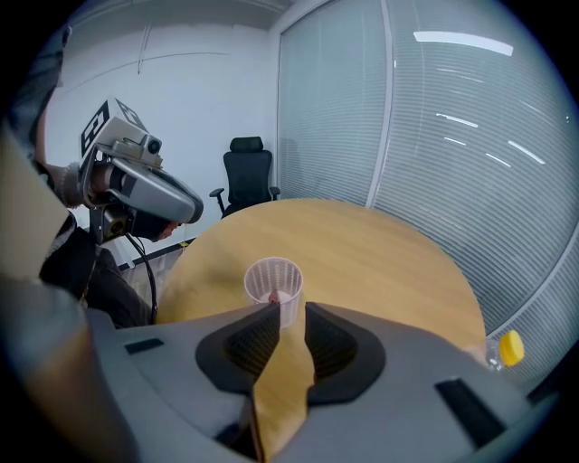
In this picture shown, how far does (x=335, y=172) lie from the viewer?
880 mm

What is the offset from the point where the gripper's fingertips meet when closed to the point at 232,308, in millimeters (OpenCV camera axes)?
(-104, 91, 127)

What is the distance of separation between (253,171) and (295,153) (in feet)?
1.58

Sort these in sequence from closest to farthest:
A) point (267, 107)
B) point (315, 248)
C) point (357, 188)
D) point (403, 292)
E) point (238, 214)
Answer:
point (403, 292) → point (315, 248) → point (238, 214) → point (357, 188) → point (267, 107)

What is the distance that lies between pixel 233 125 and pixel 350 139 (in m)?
1.17

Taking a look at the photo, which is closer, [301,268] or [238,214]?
[301,268]

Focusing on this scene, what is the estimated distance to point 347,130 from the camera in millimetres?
689

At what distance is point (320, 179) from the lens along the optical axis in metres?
1.00

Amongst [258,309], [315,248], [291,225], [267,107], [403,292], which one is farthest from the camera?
[267,107]

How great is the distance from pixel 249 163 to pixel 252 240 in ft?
3.91

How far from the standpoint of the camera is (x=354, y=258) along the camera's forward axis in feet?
1.21

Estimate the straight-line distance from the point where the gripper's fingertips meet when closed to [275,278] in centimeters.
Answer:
14.2

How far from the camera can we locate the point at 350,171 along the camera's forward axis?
30.89 inches

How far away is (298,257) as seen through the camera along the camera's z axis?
0.37m

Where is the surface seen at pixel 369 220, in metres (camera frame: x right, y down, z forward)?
(0.365, -0.064, 0.585)

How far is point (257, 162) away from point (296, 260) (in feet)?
4.26

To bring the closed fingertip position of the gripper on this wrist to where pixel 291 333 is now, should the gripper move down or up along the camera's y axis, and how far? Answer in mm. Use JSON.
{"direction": "down", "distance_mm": 117}

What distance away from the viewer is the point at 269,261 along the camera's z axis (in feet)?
0.73

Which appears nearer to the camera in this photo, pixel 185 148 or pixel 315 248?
pixel 315 248

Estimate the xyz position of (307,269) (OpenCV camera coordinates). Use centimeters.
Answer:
(4.0, 8.9, 32.9)

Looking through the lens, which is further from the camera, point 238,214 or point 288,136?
point 288,136

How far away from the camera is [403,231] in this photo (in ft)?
1.71

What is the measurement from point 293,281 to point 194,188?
1524mm

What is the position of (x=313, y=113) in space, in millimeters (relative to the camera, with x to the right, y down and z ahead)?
(167, -893, 816)

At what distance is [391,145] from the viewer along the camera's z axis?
54.3cm

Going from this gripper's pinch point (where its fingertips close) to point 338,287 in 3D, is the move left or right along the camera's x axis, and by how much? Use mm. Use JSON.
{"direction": "right", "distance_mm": 115}

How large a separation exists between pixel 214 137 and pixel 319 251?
1.49 metres
